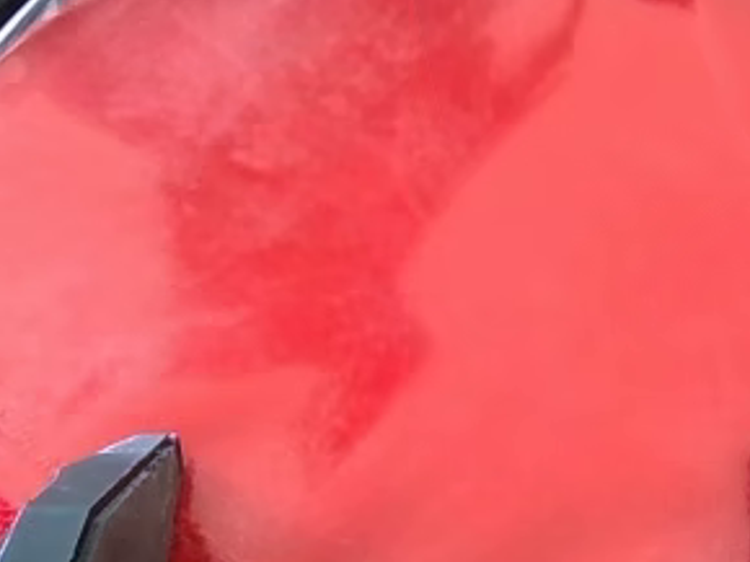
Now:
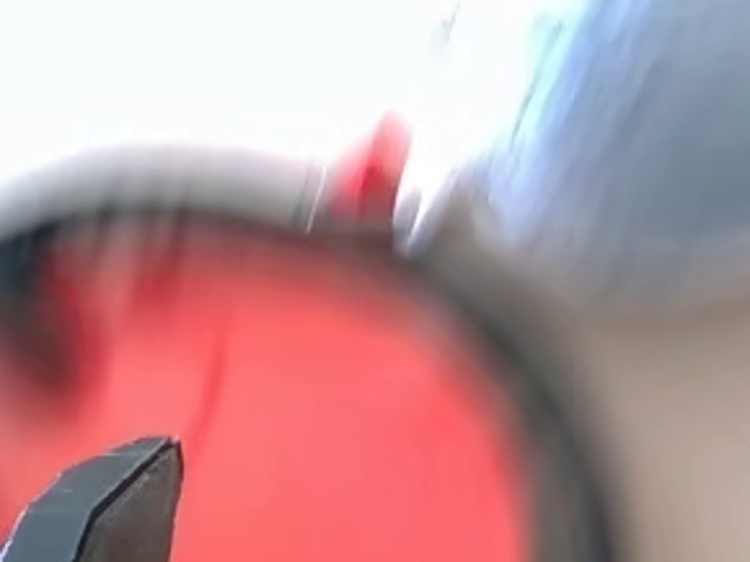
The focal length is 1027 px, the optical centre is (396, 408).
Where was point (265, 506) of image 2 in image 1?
[697, 103]
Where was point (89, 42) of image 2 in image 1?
out of view
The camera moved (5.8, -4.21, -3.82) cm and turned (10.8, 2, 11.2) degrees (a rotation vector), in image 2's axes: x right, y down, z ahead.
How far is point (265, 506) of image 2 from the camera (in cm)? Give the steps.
Same point in image 1: (697, 103)
Lens distortion: small
With the camera's turn undone = (697, 103) rotated by (-10.8, -2, -11.2) degrees = (604, 259)
Disparity in x = 604 - 265 = 339 px
Pixels from centre = 604 - 396 = 208 px
Depth = (focal length × move right - pixels from centre × move ahead) / disparity = (1027 × 5.8 - 208 × (-3.82)) / 339 = (5956.6 - (-794.56)) / 339 = 6751.16 / 339 = 19.9 cm
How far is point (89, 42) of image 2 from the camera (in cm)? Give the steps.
Same point in image 1: out of view, so can't triangulate
Depth ≈ 29.5 cm
